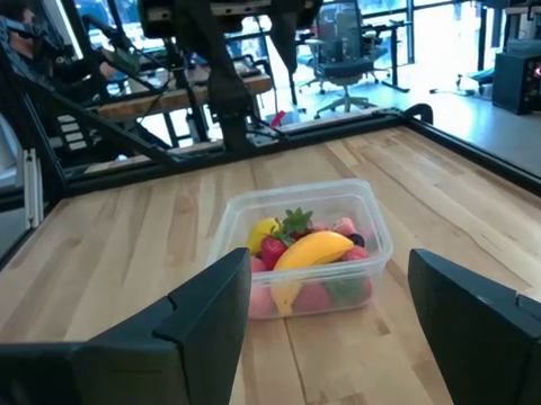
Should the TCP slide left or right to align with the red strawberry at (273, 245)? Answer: left
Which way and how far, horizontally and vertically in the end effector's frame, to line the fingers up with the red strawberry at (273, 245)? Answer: 4.5 cm to the left; 12.3 cm down
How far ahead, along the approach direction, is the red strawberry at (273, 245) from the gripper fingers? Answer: ~25.3 cm
